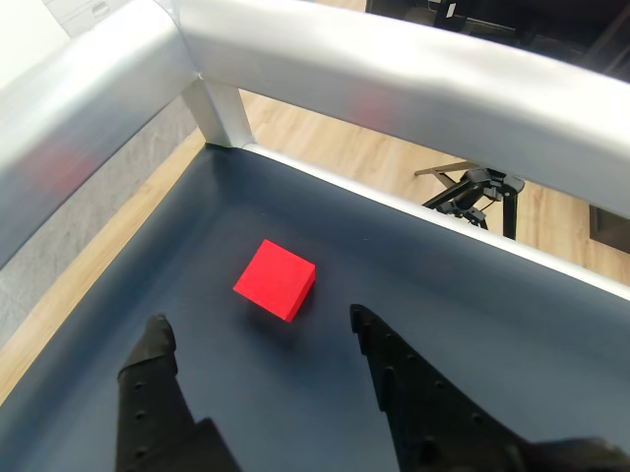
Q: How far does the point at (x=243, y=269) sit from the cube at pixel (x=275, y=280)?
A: 0.037 m
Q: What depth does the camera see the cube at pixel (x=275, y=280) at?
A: 0.123 m
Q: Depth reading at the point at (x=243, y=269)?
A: 0.151 m
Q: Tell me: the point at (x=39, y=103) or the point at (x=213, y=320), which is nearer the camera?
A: the point at (x=39, y=103)
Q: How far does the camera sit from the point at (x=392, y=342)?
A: 0.093 m
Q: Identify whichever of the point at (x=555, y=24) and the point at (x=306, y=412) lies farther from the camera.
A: the point at (x=555, y=24)
